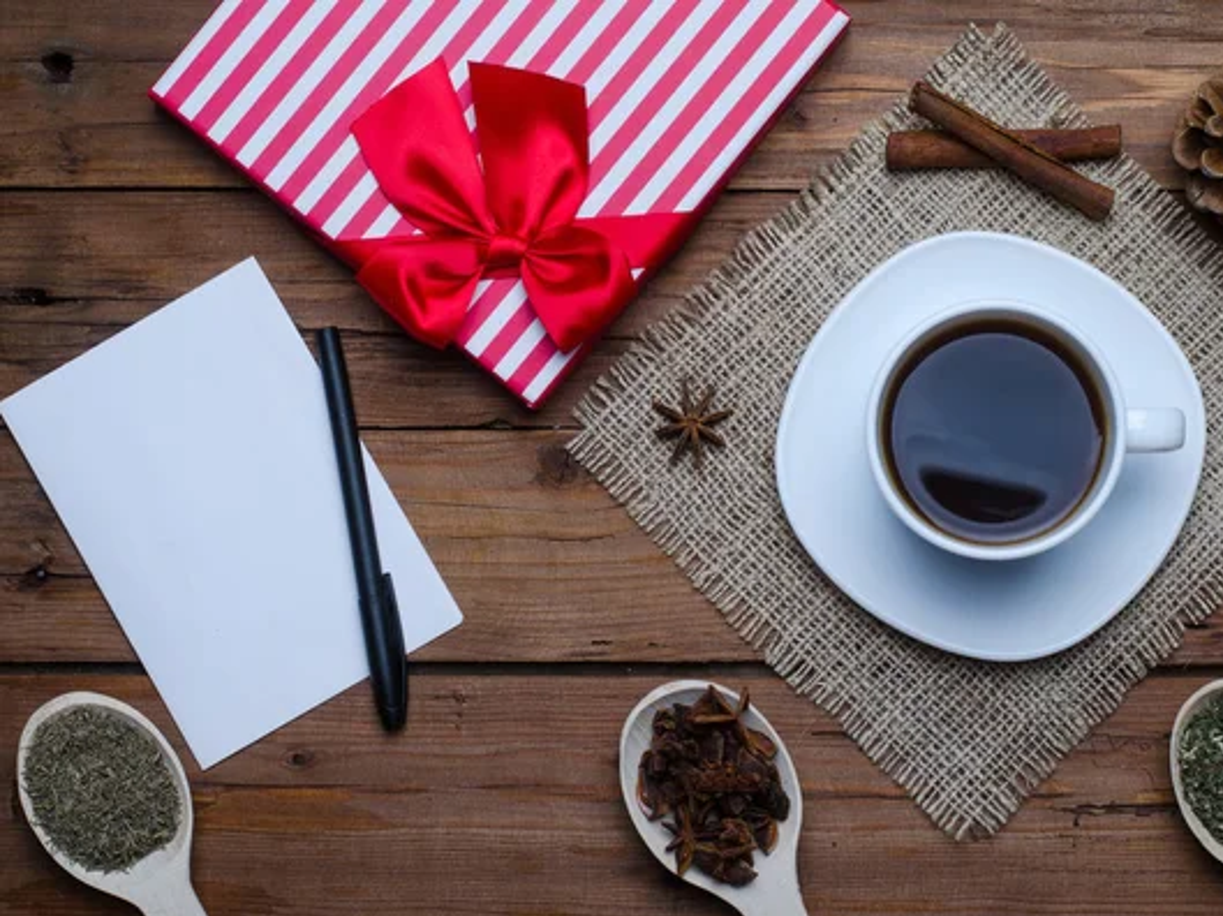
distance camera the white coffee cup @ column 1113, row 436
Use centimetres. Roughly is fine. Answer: approx. 72 cm
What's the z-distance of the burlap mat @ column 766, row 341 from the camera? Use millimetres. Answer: approx. 798 mm
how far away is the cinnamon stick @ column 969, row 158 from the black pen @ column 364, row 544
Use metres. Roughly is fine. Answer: approx. 0.27 m
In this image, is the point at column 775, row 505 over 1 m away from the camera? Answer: no
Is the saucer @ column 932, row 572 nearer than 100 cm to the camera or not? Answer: yes
